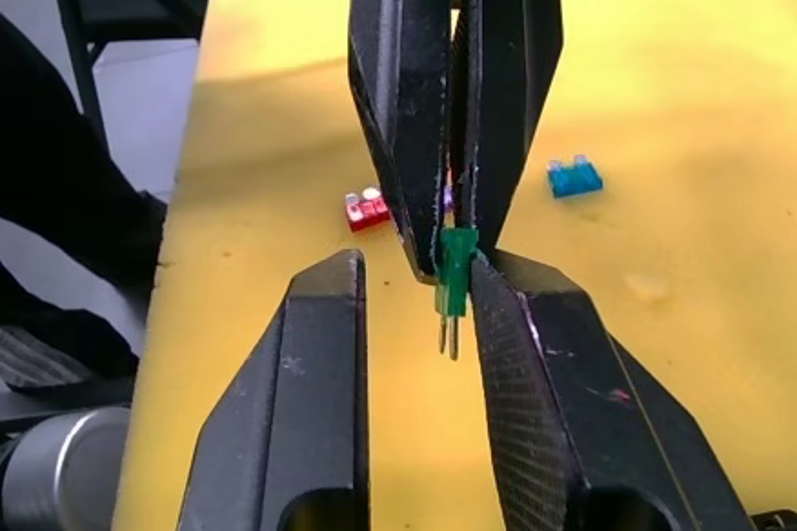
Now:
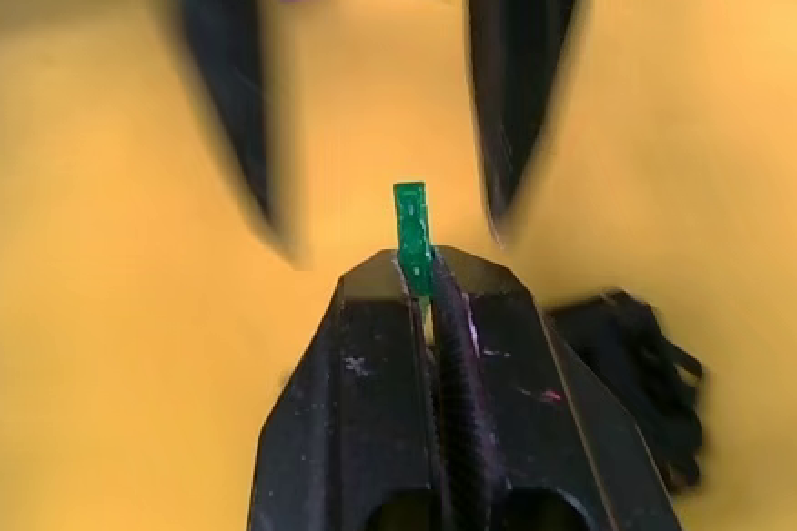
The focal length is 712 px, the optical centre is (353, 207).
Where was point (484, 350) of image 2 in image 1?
on the gripper
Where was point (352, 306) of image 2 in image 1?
on the gripper
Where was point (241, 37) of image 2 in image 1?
moved
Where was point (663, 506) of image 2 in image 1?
on the gripper
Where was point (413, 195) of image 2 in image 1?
moved
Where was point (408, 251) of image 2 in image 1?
on the gripper
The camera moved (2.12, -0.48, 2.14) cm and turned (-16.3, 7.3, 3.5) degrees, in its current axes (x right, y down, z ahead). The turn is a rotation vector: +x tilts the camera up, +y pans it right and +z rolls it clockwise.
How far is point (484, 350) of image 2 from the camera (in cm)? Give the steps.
Same point in image 1: it moves with the camera, so can't triangulate
Depth by eye ≈ 6.9 cm
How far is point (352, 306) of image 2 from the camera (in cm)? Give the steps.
Same point in image 1: it moves with the camera, so can't triangulate
Depth by eye ≈ 7.5 cm
